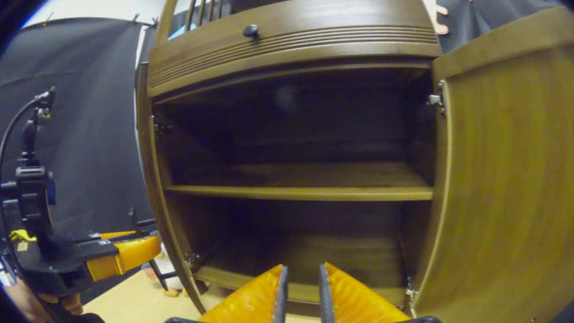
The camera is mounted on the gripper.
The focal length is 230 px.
Along the camera's viewing axis, the point at column 272, row 321 is 0.07 m out.
In the real scene, the point at column 272, row 321 and the point at column 458, row 154 are separated by 0.27 m, point to point.
Seen from the camera, the point at column 458, row 154 lies at a depth of 0.21 m.
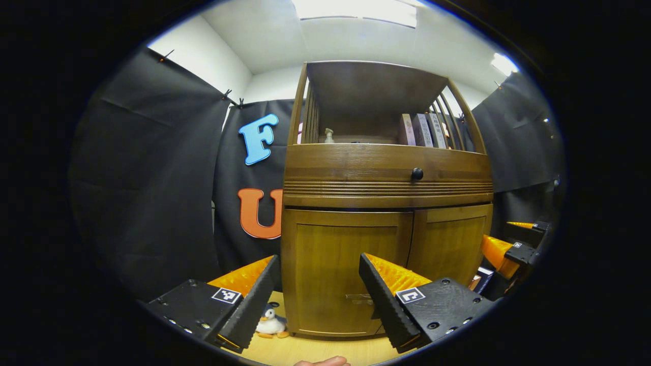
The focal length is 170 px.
Along the camera's viewing axis, the point at column 273, row 246 is 0.76 m out.
In the real scene, the point at column 350, row 187 and the point at column 371, row 72 are separated by 0.54 m, point to point.
Seen from the camera, the point at column 252, row 295 lies at a depth of 0.07 m.
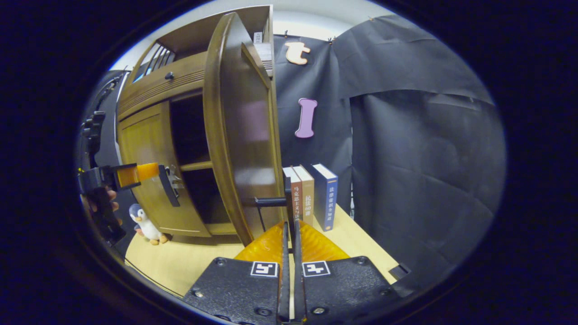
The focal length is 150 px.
Along the camera's viewing axis, the point at column 285, row 230 is 0.12 m out.
In the real scene, the point at column 324, row 205 and the point at column 317, row 148 are separated by 0.61 m, point to point.
Seen from the camera, the point at column 406, row 138 lies at a depth of 0.45 m.
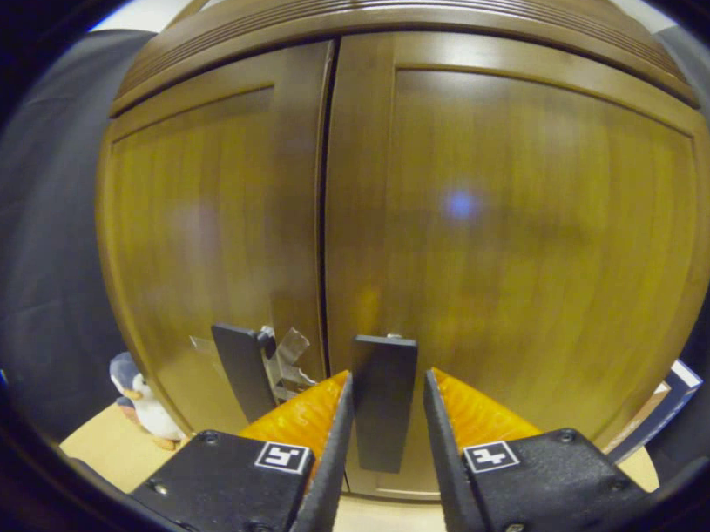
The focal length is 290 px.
Along the camera's viewing axis, the point at column 305, row 399 is 0.11 m out.
In the real scene, the point at column 297, row 119 and the point at column 445, row 300 are separated by 0.14 m, point to point.
Seen from the camera, the point at column 445, row 300 lies at a depth of 0.14 m.
